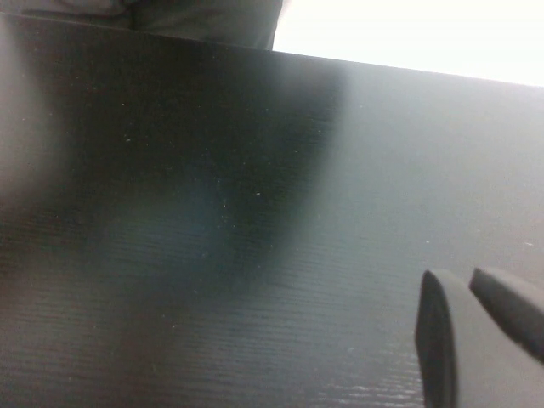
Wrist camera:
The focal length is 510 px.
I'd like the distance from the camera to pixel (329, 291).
12 in
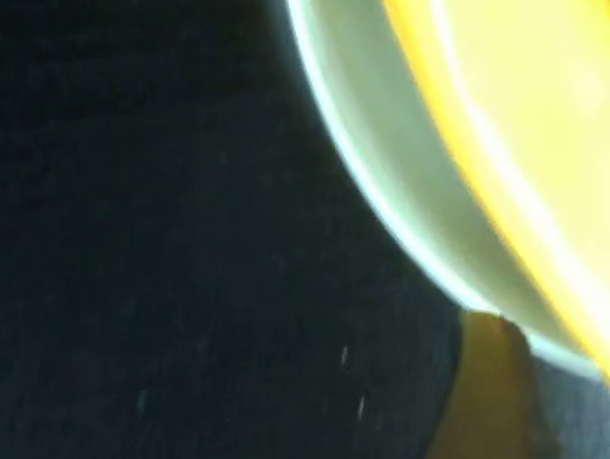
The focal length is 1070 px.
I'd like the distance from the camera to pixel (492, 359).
4 in
